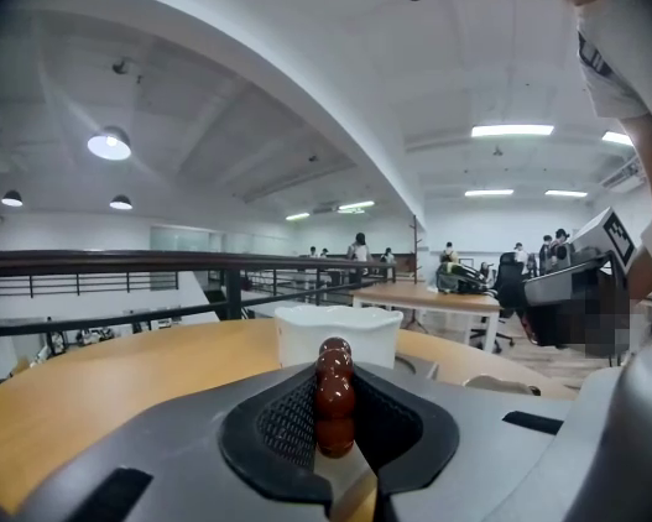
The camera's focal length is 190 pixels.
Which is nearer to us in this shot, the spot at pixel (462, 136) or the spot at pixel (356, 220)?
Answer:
The spot at pixel (462, 136)
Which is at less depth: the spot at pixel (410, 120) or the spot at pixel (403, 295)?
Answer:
The spot at pixel (403, 295)
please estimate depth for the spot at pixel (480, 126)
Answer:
1.79 metres
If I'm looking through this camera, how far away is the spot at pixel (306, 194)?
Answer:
5.88 metres
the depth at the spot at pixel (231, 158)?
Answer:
3.98 metres
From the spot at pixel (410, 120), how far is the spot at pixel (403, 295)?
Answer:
3.31 metres
